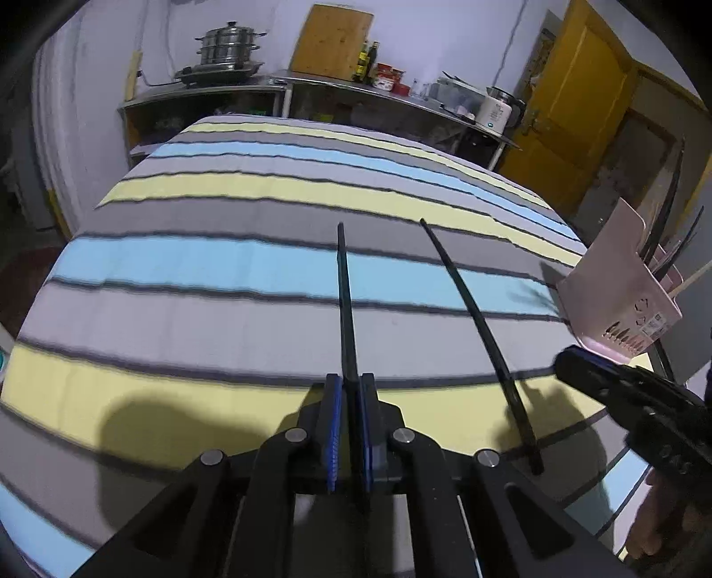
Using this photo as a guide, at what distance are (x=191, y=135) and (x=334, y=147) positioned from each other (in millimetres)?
214

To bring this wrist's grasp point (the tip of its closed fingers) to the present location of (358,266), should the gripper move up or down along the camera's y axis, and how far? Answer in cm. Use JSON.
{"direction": "up", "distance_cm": 6.5}

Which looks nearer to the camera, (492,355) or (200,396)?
(200,396)

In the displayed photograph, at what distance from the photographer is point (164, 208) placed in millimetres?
179

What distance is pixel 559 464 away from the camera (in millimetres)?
124

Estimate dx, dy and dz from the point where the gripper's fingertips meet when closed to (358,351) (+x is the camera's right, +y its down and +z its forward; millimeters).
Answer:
(3, -13, 17)

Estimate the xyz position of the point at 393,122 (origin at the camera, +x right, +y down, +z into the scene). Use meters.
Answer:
(0.215, -0.997, 1.192)

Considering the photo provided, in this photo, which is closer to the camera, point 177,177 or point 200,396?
point 200,396

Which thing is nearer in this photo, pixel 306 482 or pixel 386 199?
pixel 306 482

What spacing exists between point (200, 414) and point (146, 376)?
0.121 ft

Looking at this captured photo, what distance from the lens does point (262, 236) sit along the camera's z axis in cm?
18.3

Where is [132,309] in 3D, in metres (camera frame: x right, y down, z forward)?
(-0.131, -0.001, 0.123)

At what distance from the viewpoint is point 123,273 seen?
5.28 inches

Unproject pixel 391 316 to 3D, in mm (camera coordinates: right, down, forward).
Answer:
(24, 4, 167)

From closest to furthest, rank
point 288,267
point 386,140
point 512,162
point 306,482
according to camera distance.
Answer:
point 306,482, point 288,267, point 386,140, point 512,162

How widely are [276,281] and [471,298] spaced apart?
142 mm

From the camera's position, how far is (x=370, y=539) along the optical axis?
89mm

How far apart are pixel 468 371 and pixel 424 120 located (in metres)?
1.511

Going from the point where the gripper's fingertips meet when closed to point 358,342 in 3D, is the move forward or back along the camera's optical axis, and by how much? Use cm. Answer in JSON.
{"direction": "forward", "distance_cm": 2.0}

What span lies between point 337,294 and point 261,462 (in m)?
0.116

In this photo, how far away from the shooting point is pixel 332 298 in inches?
6.49

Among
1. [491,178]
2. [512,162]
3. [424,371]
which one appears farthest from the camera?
[512,162]

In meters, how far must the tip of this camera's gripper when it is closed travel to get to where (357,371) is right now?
0.007

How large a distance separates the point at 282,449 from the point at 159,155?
356mm

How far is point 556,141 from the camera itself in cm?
100.6

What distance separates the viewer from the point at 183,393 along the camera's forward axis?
10.9 centimetres

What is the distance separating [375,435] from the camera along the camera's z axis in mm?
80
